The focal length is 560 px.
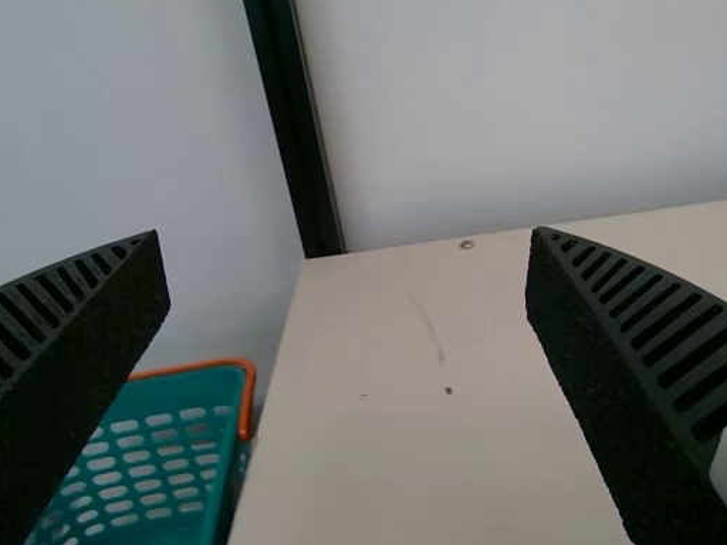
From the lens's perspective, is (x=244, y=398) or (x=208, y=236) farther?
(x=208, y=236)

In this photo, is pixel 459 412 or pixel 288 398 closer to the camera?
pixel 459 412

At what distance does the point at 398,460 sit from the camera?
330 mm

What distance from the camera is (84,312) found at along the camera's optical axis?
4.00 inches

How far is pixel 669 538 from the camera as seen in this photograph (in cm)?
7.4

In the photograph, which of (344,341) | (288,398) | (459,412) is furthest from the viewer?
(344,341)

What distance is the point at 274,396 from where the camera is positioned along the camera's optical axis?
40.0 cm

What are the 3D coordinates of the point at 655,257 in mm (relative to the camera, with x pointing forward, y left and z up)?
(468, -252, 13)

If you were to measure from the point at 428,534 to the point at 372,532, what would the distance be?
0.029 meters

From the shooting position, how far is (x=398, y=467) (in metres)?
0.326

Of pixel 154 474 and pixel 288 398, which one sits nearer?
pixel 288 398

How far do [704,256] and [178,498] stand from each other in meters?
0.554

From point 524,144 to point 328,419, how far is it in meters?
0.350

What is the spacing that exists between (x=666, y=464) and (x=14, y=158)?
0.666 m

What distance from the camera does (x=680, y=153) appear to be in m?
0.559

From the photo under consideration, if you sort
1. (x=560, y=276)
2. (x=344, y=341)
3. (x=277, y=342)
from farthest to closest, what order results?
(x=277, y=342) → (x=344, y=341) → (x=560, y=276)

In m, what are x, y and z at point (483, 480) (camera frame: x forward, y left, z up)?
(0.308, -0.066, -0.114)

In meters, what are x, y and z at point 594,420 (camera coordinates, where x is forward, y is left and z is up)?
(0.097, -0.040, -0.026)

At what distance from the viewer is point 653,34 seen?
499 millimetres

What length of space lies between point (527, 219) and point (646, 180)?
131 millimetres

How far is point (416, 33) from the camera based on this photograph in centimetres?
50.3

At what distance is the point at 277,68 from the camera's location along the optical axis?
48.7 cm

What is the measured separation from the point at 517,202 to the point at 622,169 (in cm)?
11.4
